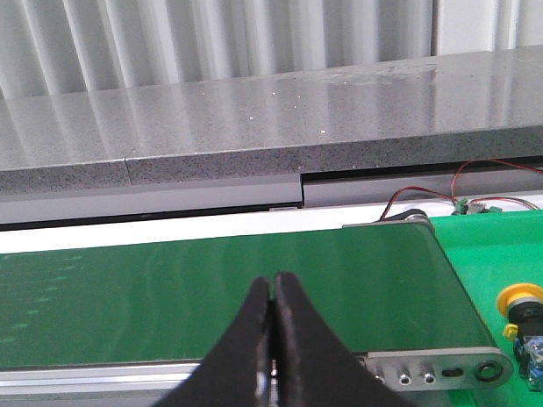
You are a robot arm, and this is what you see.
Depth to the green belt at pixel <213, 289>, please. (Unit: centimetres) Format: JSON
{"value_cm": 33.4}
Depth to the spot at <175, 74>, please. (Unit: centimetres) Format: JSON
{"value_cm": 101.9}
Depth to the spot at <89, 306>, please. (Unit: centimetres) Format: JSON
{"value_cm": 33.3}
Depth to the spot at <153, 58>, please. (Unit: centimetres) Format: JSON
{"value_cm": 102.3}
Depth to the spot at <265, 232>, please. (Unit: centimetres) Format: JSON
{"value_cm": 54.3}
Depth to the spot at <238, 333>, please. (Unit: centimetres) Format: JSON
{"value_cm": 8.4}
